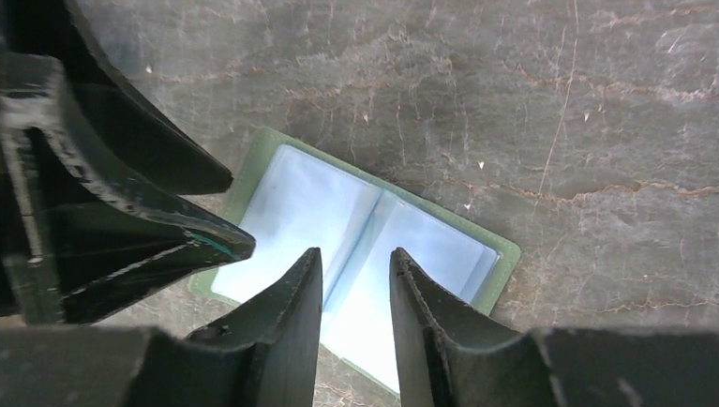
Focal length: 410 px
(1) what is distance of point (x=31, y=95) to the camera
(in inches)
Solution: Approx. 3.4 in
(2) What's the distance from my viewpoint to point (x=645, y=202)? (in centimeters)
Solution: Approx. 19.9 cm
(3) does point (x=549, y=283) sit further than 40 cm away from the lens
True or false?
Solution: False
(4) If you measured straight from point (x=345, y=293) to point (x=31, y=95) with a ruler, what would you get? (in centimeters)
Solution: Approx. 17.3 cm
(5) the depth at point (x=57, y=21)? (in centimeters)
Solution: Approx. 13.0 cm
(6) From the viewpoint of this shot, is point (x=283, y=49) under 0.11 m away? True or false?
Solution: False
